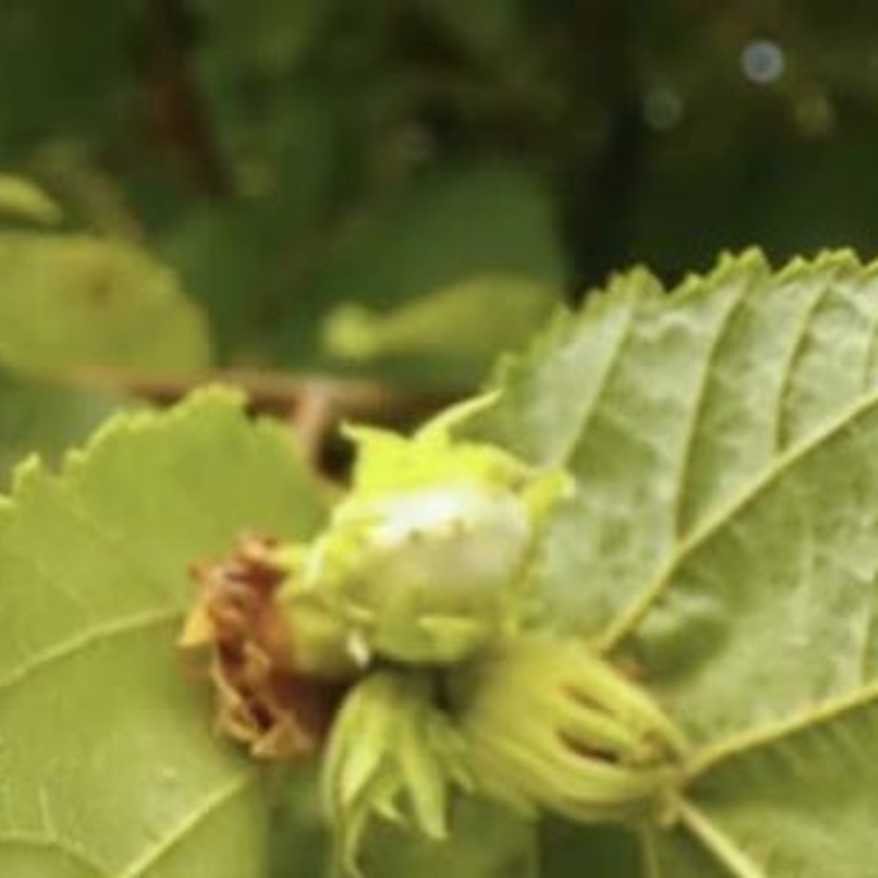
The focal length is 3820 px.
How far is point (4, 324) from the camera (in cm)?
38.7
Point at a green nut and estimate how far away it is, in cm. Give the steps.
Position in the image: (424, 547)
Edges: (310, 633), (524, 464)
Apparent size = sqrt((524 - 310)^2 + (633 - 464)^2) = 273 px
Real size ≈ 2.2 cm
Depth = focal length * real size / apparent size = 3820 * 2.2 / 273 = 30.8 cm
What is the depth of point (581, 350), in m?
0.33
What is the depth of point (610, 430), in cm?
32.3
